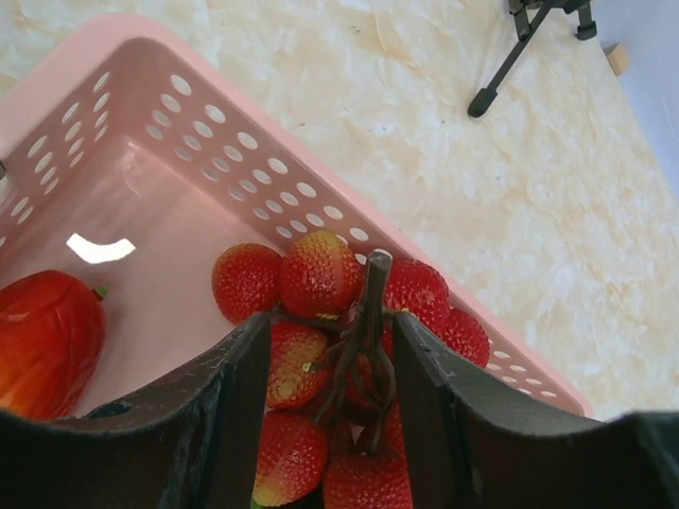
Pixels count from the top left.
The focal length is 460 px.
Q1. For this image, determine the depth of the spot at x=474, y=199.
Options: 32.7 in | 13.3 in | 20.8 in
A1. 13.3 in

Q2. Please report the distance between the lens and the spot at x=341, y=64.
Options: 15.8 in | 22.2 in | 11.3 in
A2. 11.3 in

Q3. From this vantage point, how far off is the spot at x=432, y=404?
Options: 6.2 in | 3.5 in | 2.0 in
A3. 3.5 in

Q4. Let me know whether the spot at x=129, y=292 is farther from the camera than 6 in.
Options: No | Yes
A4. Yes

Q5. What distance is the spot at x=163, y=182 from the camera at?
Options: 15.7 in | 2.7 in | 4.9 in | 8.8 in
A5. 8.8 in

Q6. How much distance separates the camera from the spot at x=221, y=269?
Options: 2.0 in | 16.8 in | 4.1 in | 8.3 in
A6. 8.3 in

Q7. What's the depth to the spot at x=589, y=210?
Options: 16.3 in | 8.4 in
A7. 16.3 in

